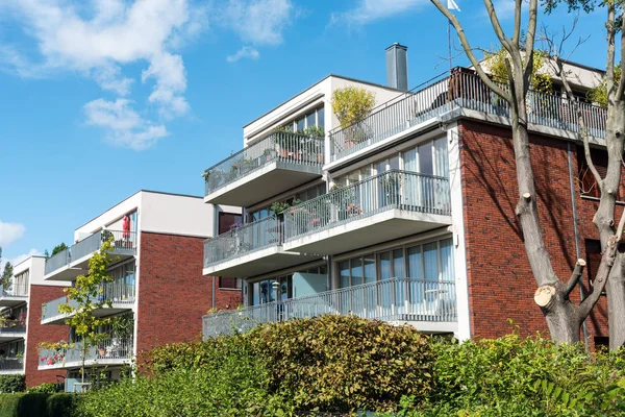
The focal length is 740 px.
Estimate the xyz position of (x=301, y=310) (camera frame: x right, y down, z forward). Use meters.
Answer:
(-0.32, 2.96, 21.69)

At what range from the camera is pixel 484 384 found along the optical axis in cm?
960

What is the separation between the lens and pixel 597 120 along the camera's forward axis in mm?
22328

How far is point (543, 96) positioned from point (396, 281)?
711 centimetres

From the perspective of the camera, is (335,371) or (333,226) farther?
(333,226)

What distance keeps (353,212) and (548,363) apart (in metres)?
11.4

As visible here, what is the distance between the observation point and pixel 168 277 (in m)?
36.6

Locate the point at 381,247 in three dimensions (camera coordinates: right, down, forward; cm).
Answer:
(199, 112, 2133)

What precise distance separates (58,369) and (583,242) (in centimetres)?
3384

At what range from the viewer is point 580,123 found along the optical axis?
1991 cm

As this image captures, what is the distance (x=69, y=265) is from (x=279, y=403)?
3238 cm

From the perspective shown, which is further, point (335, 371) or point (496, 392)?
point (335, 371)

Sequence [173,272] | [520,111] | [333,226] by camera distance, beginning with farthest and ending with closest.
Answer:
1. [173,272]
2. [333,226]
3. [520,111]

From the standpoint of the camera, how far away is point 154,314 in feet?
117

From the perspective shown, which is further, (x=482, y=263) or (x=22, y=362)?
(x=22, y=362)

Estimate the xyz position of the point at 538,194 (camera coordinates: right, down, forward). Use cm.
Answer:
(609, -38, 2011)

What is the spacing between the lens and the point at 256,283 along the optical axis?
28500mm

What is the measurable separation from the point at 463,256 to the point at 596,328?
15.9 feet

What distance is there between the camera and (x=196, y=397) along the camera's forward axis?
12.2 metres

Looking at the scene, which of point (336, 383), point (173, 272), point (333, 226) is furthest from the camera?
point (173, 272)

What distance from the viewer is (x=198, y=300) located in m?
37.1

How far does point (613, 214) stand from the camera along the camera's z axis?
16.9 m

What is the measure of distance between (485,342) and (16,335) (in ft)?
161
